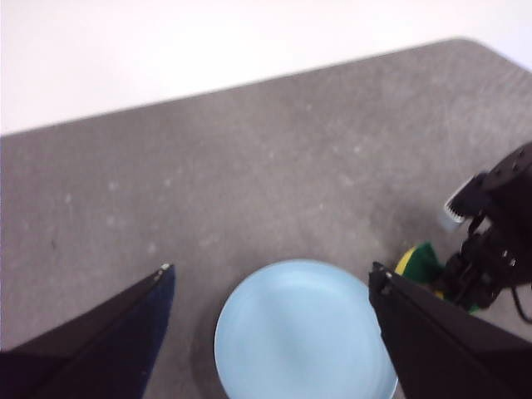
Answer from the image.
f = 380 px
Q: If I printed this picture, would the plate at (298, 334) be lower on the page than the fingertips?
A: Yep.
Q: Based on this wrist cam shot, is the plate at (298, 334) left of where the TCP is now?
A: nope
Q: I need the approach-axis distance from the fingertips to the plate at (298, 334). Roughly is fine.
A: About 10 inches.
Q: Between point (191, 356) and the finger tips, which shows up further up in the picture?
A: In the picture, the finger tips appear further up.
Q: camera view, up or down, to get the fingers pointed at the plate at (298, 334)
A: Move the hand down.
